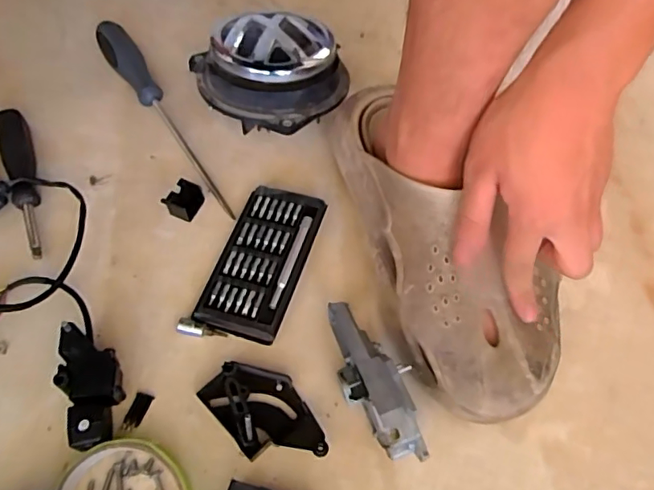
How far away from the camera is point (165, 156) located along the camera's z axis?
479 millimetres

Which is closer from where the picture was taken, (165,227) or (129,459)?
(129,459)

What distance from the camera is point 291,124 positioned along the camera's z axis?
0.45 meters

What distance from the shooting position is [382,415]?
13.06 inches

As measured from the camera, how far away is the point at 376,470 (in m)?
0.36

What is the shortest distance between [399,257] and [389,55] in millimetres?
288

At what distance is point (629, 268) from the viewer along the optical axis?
440 mm

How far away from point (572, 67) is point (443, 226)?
119 millimetres

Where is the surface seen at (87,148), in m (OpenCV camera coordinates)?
(-0.215, -0.087, 0.485)

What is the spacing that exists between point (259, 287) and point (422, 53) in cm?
20.3

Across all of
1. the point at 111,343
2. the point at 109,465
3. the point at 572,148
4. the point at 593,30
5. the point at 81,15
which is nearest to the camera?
the point at 593,30

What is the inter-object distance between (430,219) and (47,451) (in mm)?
299

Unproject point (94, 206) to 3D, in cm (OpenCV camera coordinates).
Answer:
(-19.4, -3.3, 45.0)

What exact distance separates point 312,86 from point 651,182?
1.059 ft

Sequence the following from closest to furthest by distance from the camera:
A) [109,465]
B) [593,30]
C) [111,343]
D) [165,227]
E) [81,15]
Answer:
[593,30] < [109,465] < [111,343] < [165,227] < [81,15]

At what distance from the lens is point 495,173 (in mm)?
309

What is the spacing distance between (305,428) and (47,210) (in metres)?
0.28

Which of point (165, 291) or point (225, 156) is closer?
point (165, 291)

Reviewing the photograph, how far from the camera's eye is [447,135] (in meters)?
0.33

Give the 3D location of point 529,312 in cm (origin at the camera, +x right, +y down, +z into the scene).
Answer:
(13.7, 4.6, 35.4)

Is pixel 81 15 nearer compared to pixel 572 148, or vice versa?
pixel 572 148

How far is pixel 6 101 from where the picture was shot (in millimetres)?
512

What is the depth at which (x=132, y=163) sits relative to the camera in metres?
0.48
